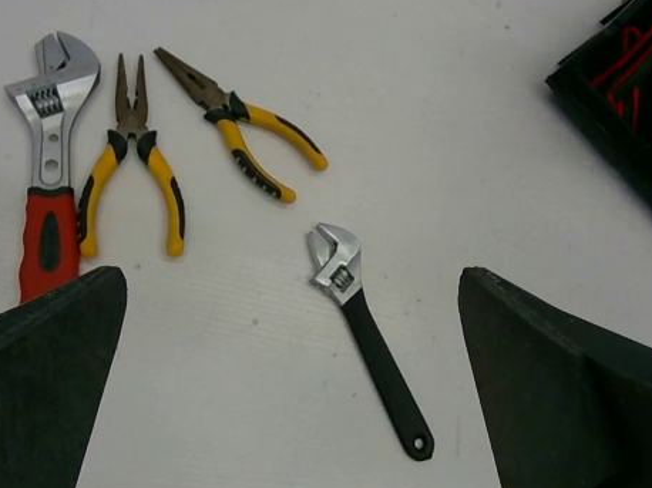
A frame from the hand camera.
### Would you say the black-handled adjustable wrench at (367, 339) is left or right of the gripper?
right

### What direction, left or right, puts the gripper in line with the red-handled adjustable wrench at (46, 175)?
left

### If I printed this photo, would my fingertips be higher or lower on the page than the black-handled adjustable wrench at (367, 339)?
higher

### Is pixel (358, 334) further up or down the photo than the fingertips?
down

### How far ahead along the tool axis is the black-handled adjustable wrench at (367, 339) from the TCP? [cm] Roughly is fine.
11

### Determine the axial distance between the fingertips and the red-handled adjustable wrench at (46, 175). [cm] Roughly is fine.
18

